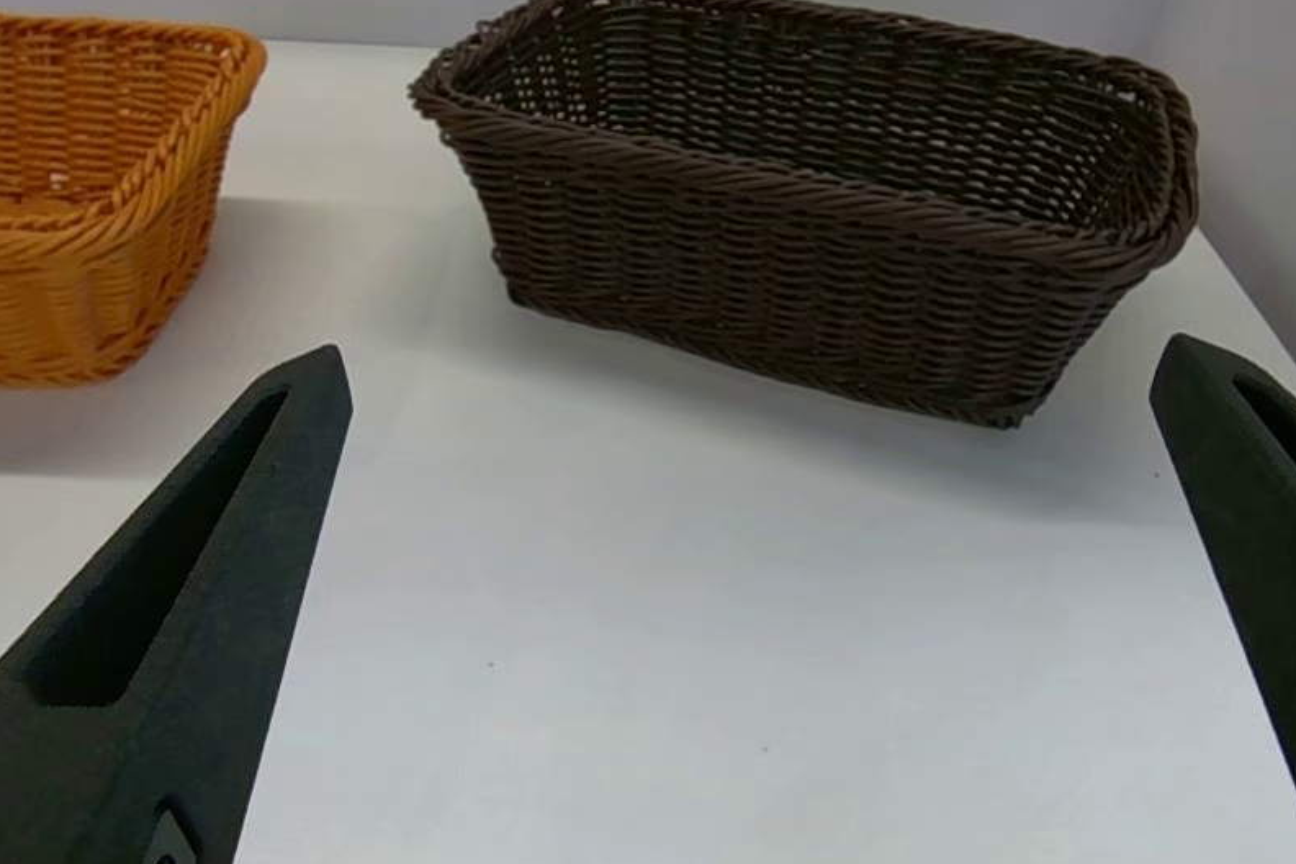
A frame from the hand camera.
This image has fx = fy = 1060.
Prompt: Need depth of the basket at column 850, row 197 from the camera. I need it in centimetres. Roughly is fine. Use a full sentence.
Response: The basket at column 850, row 197 sits 34 centimetres from the camera.

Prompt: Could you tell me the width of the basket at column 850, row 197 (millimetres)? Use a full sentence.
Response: For the basket at column 850, row 197, the width is 254 millimetres.

